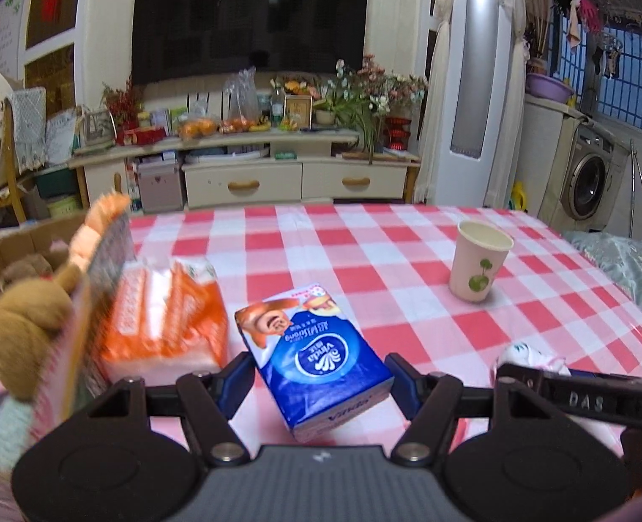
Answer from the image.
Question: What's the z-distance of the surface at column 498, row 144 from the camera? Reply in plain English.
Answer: It's roughly 1.24 m from the lens.

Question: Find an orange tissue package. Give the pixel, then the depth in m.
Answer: column 167, row 319, 0.18 m

